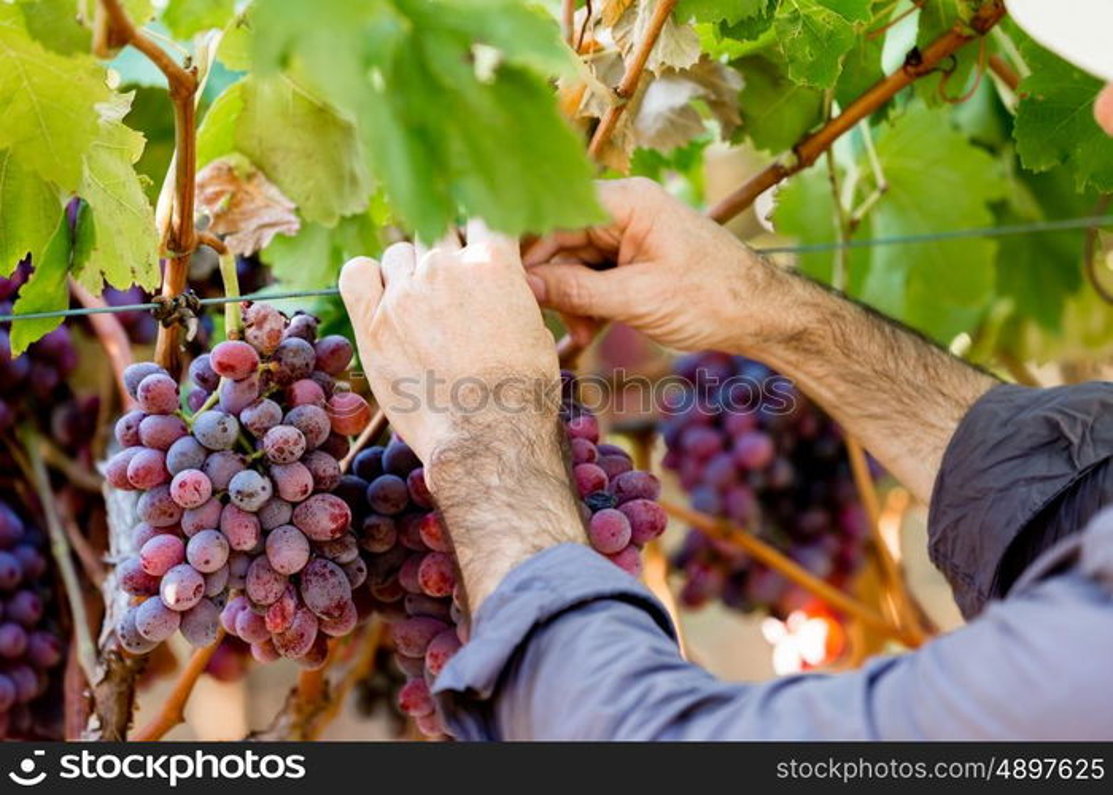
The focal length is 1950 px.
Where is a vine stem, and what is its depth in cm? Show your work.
Pixel: (787, 570)
Opposite edges: (663, 500), (918, 643)
Size in the image = √((918 − 663)² + (643 − 500)²) = 292 px
Physical size ≈ 23.3 cm
Depth = focal length × physical size ÷ size in the image = 1950 × 23.3 ÷ 292 = 155.6 cm
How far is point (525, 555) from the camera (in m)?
1.01
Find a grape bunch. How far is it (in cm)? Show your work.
Pixel: (242, 495)
Opposite edges: (229, 632), (261, 304)
Size in the image = √((261 − 229)² + (632 − 304)²) = 330 px
Physical size ≈ 18.0 cm
Depth = focal length × physical size ÷ size in the image = 1950 × 18.0 ÷ 330 = 106.4 cm
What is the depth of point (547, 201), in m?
0.89
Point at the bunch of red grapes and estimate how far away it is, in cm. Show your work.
Pixel: (430, 542)
Opposite edges: (372, 593), (630, 463)
Size in the image = √((630 − 372)² + (593 − 463)²) = 289 px
Physical size ≈ 16.3 cm
Depth = focal length × physical size ÷ size in the image = 1950 × 16.3 ÷ 289 = 110.0 cm
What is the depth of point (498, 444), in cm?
105.7
